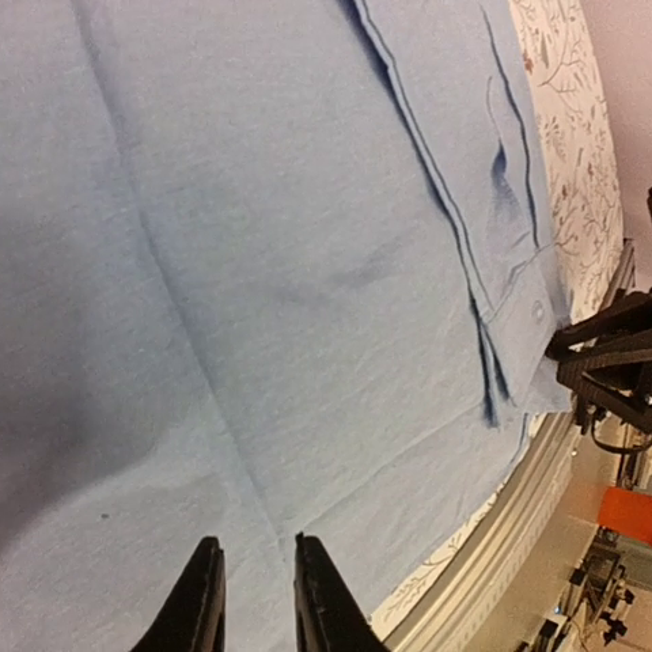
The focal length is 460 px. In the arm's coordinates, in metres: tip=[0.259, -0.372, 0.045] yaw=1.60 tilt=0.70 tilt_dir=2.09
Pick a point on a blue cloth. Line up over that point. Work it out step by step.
Blue cloth: pixel (186, 275)
Spot straight below the gripper: (177, 485)
Gap right in the image ≈ 0.006 m
Gap up in the image ≈ 0.060 m
Image right, in the arm's axes = (cos(yaw), sin(yaw)) = (cos(1.60), sin(1.60)) = (-0.029, 1.000)
Image up, in the arm's axes = (-sin(yaw), cos(yaw)) = (-1.000, -0.029)
Move = gap right * image right + gap up * image up = 0.006 * (-0.029, 1.000) + 0.060 * (-1.000, -0.029) = (-0.060, 0.004) m
New position = tip + move = (0.259, -0.372) + (-0.060, 0.004) = (0.199, -0.368) m
Length of the move = sqrt((-0.060)^2 + 0.004^2) = 0.060 m
Lined up to begin with (within 0.02 m)? 0.060 >= 0.02, so no
